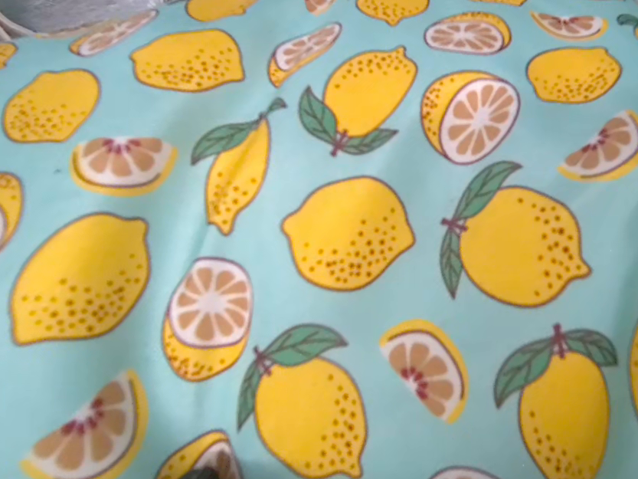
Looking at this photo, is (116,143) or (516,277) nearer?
(516,277)

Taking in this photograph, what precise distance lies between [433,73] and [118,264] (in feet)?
0.256

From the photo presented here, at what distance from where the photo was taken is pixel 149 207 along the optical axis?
0.398 feet

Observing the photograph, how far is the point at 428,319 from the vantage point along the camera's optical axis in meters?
0.097

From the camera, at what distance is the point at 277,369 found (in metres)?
0.100

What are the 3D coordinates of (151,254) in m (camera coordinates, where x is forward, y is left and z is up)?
(0.117, 0.032, -0.002)

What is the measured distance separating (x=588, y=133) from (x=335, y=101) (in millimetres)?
60

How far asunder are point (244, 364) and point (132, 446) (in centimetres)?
2.1

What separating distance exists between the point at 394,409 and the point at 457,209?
0.039 m

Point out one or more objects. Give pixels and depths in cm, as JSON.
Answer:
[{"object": "mint-green lemon pillowcase", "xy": [429, 227], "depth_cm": 10.5}]

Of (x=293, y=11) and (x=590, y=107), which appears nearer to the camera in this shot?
(x=590, y=107)

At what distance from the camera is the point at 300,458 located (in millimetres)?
93

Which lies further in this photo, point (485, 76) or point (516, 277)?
point (485, 76)

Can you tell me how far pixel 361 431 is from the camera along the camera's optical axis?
92 millimetres

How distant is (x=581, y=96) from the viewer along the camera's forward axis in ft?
0.366

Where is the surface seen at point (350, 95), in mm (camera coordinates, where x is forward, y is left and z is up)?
(124, -8, 32)

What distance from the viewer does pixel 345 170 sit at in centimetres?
11.4

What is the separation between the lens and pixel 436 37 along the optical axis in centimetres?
12.9
